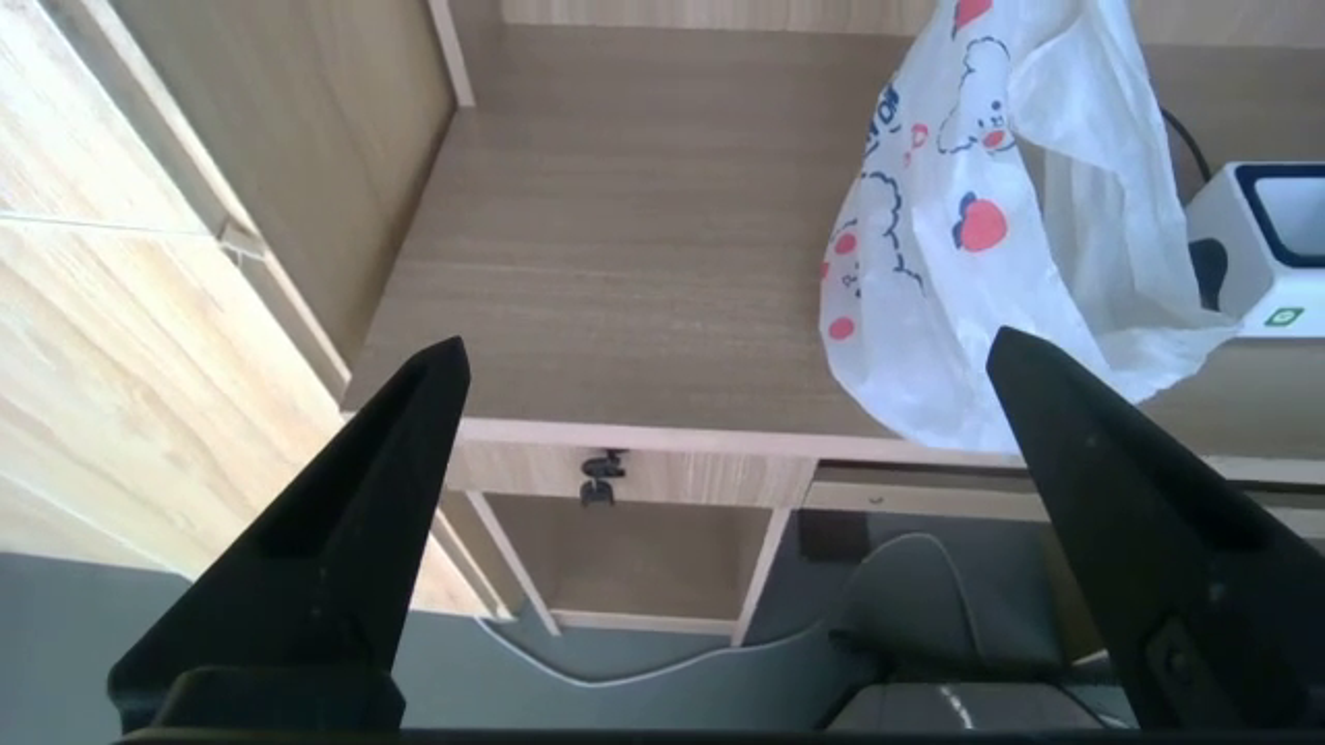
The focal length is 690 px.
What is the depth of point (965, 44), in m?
0.369
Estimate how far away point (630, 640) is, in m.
1.045
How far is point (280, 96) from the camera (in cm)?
40.0
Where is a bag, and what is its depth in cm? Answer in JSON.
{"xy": [994, 207], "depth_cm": 34.3}
